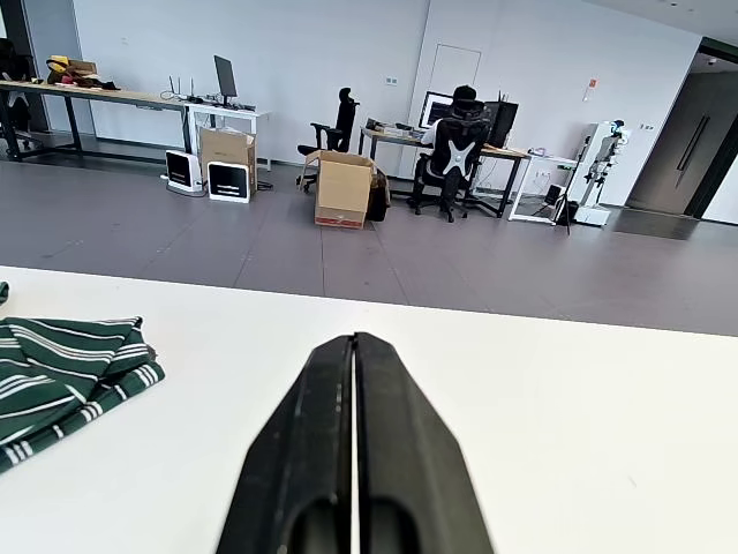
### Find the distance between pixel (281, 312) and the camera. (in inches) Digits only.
16.5

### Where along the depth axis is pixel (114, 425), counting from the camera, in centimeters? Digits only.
25.4

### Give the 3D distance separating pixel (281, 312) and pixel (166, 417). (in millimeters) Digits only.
177

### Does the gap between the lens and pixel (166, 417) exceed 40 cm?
No

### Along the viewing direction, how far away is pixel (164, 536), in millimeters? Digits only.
202

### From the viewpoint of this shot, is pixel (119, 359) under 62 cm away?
Yes

